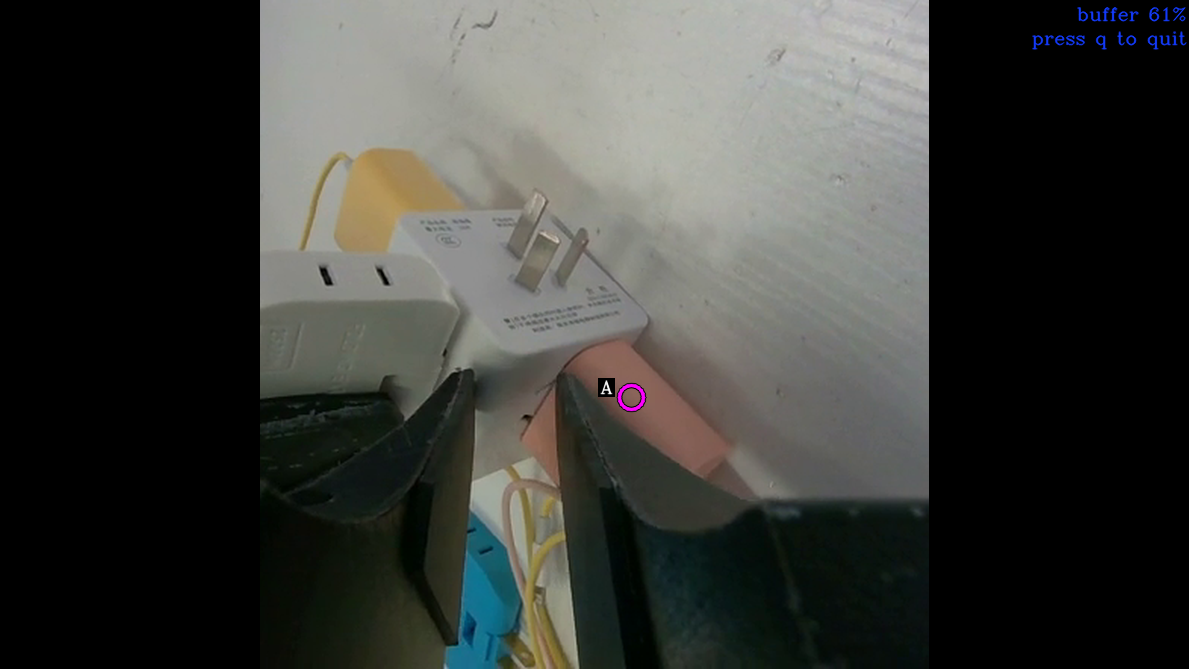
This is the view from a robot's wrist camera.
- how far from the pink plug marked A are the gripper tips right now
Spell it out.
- Three centimetres
